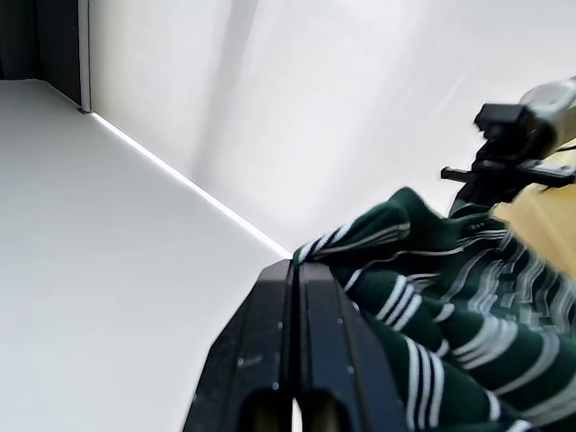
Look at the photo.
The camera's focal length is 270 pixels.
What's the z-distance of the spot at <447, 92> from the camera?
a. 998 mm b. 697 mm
b. 697 mm
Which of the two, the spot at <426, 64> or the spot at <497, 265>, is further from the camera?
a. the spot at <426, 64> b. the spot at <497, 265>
a. the spot at <426, 64>
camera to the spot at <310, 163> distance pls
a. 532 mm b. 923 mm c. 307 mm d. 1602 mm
b. 923 mm
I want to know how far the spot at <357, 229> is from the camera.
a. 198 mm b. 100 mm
b. 100 mm
